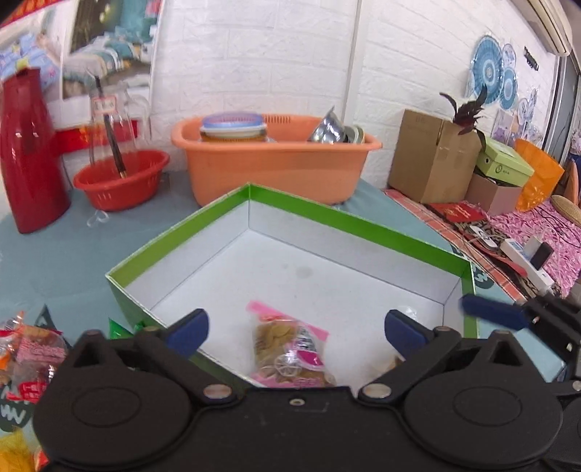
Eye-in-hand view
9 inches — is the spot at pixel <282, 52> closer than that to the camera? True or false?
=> False.
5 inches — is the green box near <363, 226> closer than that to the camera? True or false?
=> False.
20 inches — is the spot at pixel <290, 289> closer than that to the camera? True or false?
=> True.
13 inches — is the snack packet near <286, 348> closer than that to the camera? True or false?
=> True.
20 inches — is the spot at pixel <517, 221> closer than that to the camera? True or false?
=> False.
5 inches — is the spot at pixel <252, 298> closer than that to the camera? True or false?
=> False.
